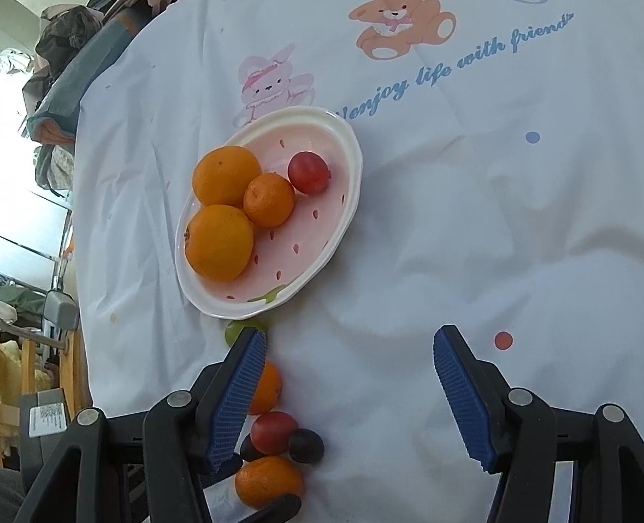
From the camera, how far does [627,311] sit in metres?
0.125

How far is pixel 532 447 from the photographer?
54 millimetres

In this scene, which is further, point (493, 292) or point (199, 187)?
point (199, 187)

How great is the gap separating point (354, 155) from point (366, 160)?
0.016m

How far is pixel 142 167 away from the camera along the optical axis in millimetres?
419

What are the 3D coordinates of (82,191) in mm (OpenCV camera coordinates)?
(-393, -107, 439)

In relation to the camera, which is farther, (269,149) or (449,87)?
(269,149)

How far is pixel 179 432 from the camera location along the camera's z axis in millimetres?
68

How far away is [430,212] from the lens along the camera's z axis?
0.684 feet

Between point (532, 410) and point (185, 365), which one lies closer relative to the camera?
point (532, 410)

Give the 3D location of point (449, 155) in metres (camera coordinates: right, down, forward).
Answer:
(0.087, -0.073, 0.212)

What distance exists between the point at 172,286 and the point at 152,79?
45.3cm

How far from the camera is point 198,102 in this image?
407 mm

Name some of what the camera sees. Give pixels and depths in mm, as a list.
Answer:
- plate [332, 244]: 218 mm

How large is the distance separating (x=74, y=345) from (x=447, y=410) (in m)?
1.592

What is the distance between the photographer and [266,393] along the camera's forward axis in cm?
21.1

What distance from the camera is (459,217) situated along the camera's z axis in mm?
197

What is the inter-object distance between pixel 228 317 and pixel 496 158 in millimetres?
218
